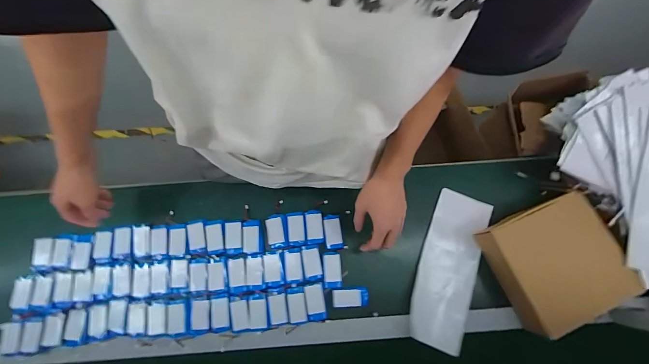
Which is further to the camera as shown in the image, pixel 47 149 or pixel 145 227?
pixel 47 149

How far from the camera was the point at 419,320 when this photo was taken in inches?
23.26

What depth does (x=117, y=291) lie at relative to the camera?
60.7cm

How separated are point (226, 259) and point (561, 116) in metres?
0.746

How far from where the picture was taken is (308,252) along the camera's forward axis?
0.634m

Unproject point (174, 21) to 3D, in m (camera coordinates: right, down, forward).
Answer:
(-0.103, -0.110, 0.213)

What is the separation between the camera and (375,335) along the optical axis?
0.600m

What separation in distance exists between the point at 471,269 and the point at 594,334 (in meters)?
0.272

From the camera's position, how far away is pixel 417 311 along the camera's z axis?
0.598 m

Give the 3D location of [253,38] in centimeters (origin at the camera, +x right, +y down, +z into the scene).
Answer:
(-5.1, -10.2, 22.5)

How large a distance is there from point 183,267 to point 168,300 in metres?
0.064

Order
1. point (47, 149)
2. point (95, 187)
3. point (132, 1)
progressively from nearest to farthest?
point (132, 1) → point (95, 187) → point (47, 149)

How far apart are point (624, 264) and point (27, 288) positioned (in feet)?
3.580

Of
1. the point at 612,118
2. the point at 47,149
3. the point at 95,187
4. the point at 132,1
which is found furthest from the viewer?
the point at 47,149

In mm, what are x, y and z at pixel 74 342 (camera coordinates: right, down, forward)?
(-465, 299, 590)

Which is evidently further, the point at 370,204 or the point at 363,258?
the point at 363,258

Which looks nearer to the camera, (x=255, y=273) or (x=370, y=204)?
(x=370, y=204)

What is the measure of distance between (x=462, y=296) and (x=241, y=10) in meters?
0.632

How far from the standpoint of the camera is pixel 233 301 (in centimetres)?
60.8

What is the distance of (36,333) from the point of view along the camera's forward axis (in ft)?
1.904

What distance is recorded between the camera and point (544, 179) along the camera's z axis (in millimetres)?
699

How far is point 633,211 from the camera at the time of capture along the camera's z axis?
0.588m

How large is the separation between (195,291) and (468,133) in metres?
0.904
